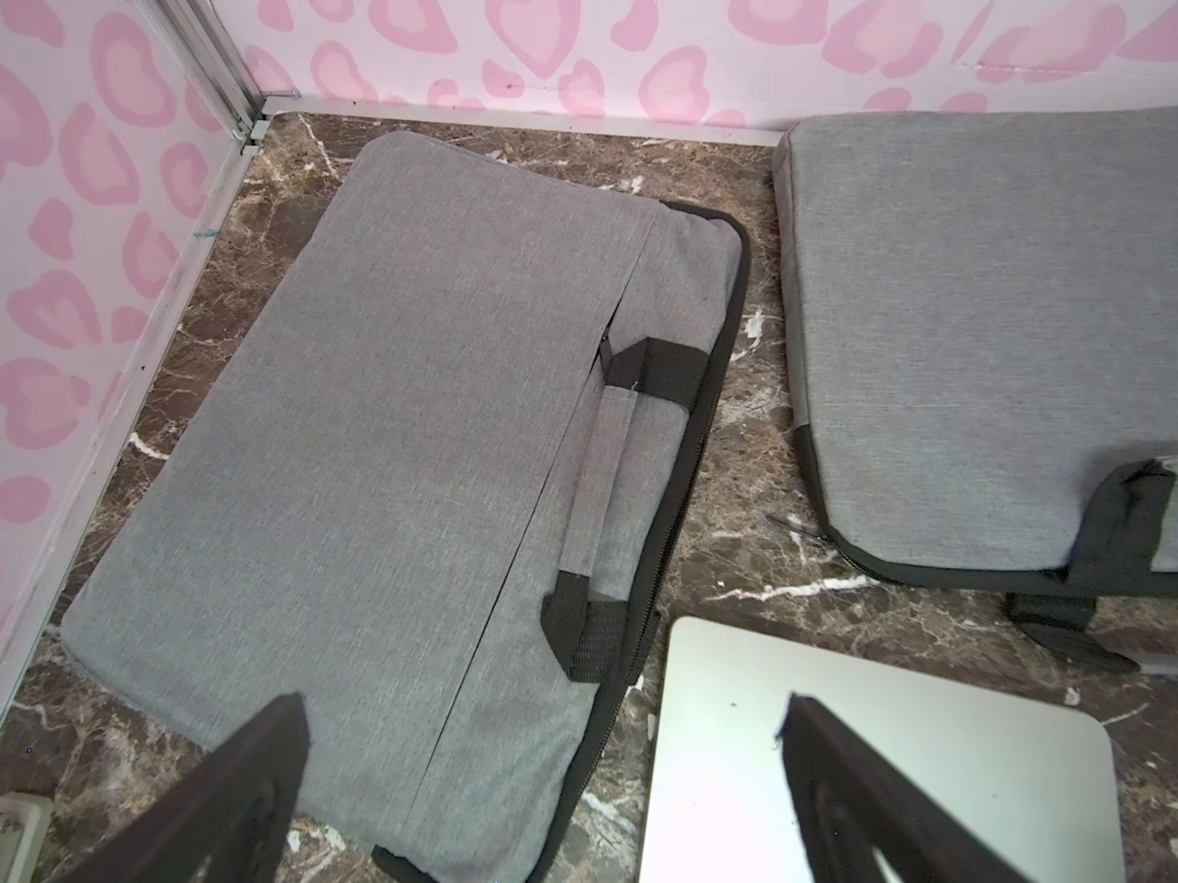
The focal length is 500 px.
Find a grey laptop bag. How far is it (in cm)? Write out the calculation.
Position in the image: (398, 538)
Edges: (243, 343), (653, 605)
Span in pixels = √((653 - 243)² + (605 - 343)²) = 487 px
Actual span ≈ 29.7 cm
Distance = focal length · actual span / span in pixels = 500 · 29.7 / 487 = 30.5 cm
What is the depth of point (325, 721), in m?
0.254
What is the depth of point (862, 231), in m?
0.336
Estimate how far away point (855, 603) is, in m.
0.285
